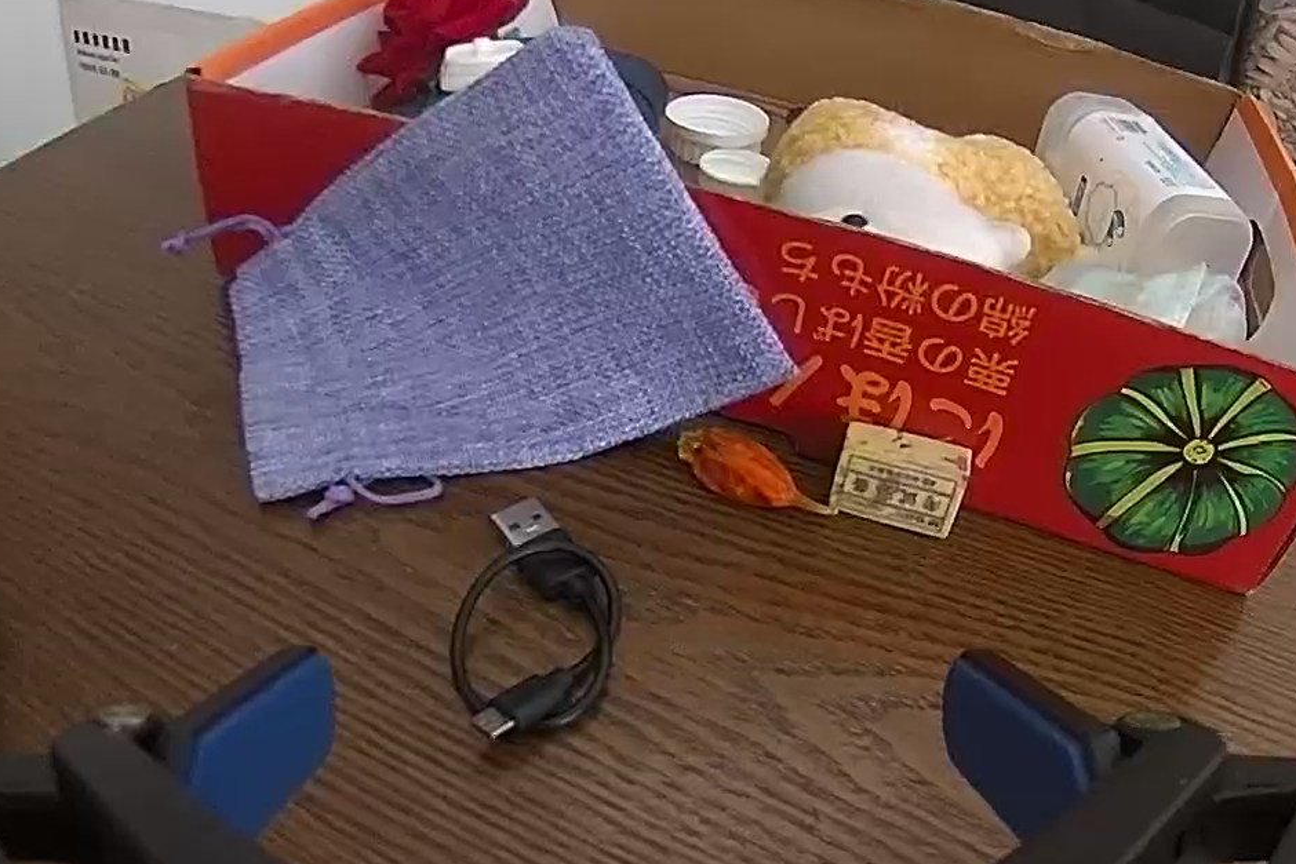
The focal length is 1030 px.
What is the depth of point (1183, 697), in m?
0.214
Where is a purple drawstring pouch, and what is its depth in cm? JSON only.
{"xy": [479, 291], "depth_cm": 25.9}
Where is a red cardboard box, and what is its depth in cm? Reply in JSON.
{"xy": [1182, 443], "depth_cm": 21.9}
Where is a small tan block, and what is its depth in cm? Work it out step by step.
Location: (899, 480)
Edges: (837, 465), (964, 495)
Span in pixels = √((964 - 837)² + (495 - 465)²) = 130 px
True span ≈ 3.2 cm
Distance = focal length · true span / span in pixels = 1030 · 3.2 / 130 = 25.4 cm
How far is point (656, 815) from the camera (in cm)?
18.8
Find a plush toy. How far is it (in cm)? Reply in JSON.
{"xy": [920, 188], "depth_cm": 25.6}
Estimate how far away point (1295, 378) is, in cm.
19.8
